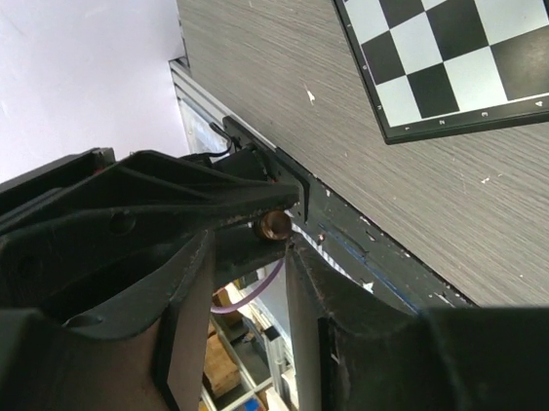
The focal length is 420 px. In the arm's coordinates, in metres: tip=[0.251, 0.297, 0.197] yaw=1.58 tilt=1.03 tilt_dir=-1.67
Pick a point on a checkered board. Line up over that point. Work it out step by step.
Checkered board: at (509, 35)
Spot straight below the gripper: (535, 95)
Error right in the image ≈ -0.025 m
Error up in the image ≈ 0.022 m
Image right, in the arm's axes = (cos(yaw), sin(yaw)) = (cos(1.58), sin(1.58)) = (-0.009, 1.000)
Image up, in the arm's axes = (-sin(yaw), cos(yaw)) = (-1.000, -0.009)
Move = error right × image right + error up × image up = -0.025 × (-0.009, 1.000) + 0.022 × (-1.000, -0.009) = (-0.022, -0.025) m
Target = tip + move = (0.251, 0.297) + (-0.022, -0.025) = (0.229, 0.272) m
Distance to move = √((-0.022)² + (-0.025)²) = 0.033 m
Lined up already (within 0.02 m)? 0.033 ≥ 0.02, so no
